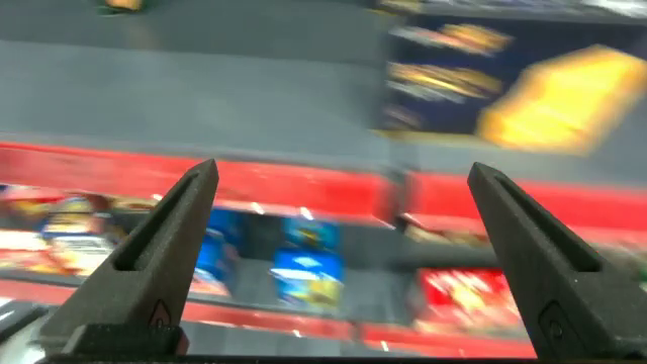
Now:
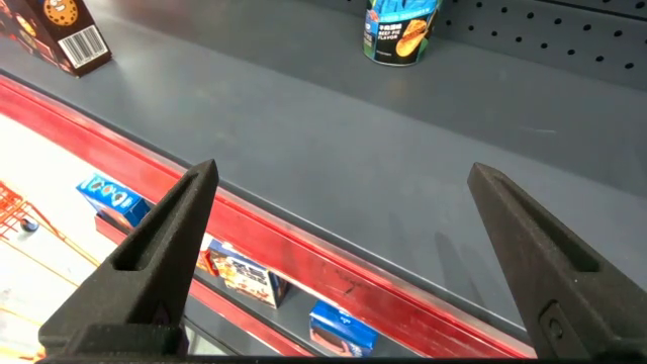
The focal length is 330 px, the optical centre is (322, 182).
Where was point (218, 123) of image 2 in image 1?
[6, 72]
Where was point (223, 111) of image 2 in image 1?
[10, 64]
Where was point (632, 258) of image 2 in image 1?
[320, 71]
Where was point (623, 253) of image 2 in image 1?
[315, 70]
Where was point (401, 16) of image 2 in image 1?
out of view
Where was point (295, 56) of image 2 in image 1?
[78, 16]
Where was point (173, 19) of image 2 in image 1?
out of view
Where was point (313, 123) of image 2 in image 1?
[94, 54]
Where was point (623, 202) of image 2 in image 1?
[321, 45]
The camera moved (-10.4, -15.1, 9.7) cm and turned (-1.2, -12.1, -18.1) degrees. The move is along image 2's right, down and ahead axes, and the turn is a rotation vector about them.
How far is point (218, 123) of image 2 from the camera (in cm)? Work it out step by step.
Match in image 1: (6, 72)
Lens distortion: small
Without the rotation = (6, 72) rotated by (1.2, 12.1, 18.1) degrees = (157, 10)
Shift in y = 10 - 123 = -113 px
Pixels from centre = 10 - 182 = -172 px
Depth = (focal length · move down - pixels from centre · move ahead) / shift = (330 · (-15.1) - (-172) · 9.7) / (-113) = (-4983 - (-1668.4)) / (-113) = -3314.6 / (-113) = 29.3 cm
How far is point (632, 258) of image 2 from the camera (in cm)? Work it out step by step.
Match in image 1: (320, 71)
Lens distortion: small
Without the rotation = (320, 71) rotated by (1.2, 12.1, 18.1) degrees = (427, 76)
Shift in x = 427 - 632 = -205 px
Pixels from centre = 427 - 322 = 105 px
Depth = (focal length · move right - pixels from centre · move ahead) / shift = (330 · (-10.4) - 105 · 9.7) / (-205) = (-3432 - 1018.5) / (-205) = -4450.5 / (-205) = 21.7 cm
